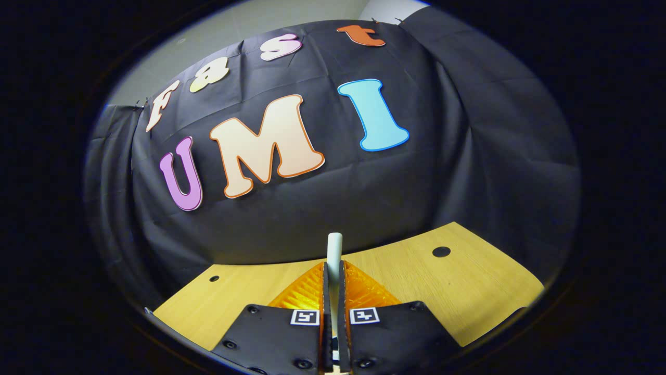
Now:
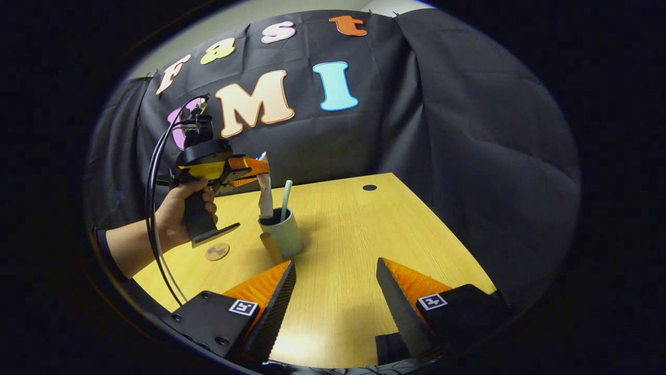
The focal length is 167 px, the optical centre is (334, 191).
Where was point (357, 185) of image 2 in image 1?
[423, 249]
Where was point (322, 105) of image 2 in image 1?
[363, 143]
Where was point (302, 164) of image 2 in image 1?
[346, 230]
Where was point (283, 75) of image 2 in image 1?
[299, 101]
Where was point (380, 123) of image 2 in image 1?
[436, 161]
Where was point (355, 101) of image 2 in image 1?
[404, 133]
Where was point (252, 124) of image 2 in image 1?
[265, 179]
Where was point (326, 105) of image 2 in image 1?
[368, 143]
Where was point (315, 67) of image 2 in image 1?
[341, 88]
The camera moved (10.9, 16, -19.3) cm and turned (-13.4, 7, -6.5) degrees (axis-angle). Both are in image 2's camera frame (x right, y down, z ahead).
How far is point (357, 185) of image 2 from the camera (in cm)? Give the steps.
In image 1: (423, 249)
Lens distortion: too large to triangulate
Depth ≈ 68.8 cm
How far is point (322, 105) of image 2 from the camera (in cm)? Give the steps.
In image 1: (363, 143)
Lens distortion: too large to triangulate
Depth ≈ 65.9 cm
